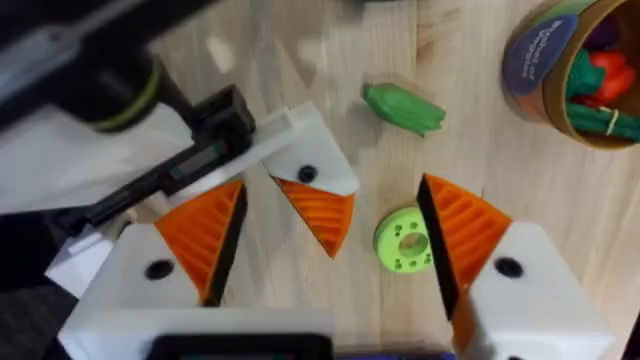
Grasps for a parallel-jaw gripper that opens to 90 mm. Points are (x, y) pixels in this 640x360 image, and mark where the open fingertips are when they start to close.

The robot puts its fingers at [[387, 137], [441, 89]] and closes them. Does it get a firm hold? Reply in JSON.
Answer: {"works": true}

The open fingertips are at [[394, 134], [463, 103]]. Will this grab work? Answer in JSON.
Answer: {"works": false, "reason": "slips"}

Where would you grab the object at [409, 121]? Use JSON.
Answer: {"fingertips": [[387, 132], [414, 81]]}

